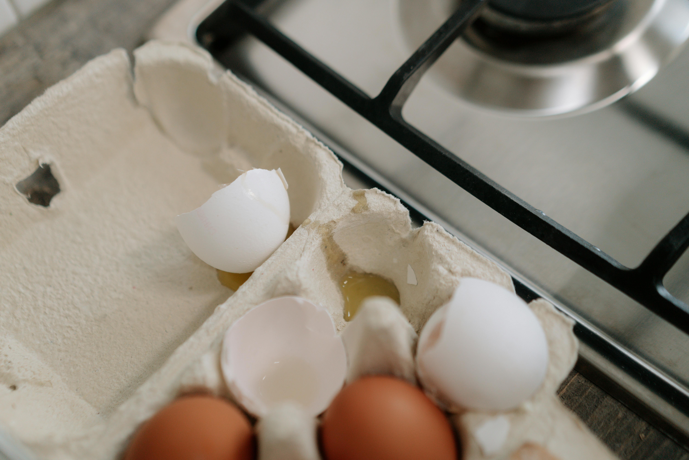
Q1. Taking depth into account, what's the distance between the broken eggshell @ <482, 350> and the spot at <618, 359>? Report lengths in cm. Answer in a sentence.
A1. Between the broken eggshell @ <482, 350> and the spot at <618, 359>, the distance is 7.9 centimetres.

Q2. Taking depth into account, what's the distance between the spot at <497, 247> and the spot at <686, 374>? Report lengths in cm. Answer in a sentence.
A2. Between the spot at <497, 247> and the spot at <686, 374>, the distance is 9.0 centimetres.

Q3. Farther one, the broken eggshell @ <482, 350> or the spot at <618, 359>? Answer in a sentence.
A3. In this photo, of the broken eggshell @ <482, 350> and the spot at <618, 359>, the more distant one is the spot at <618, 359>.

Q4. More than 39 centimetres between the camera and the spot at <686, 374>? True or false?
A4. False.

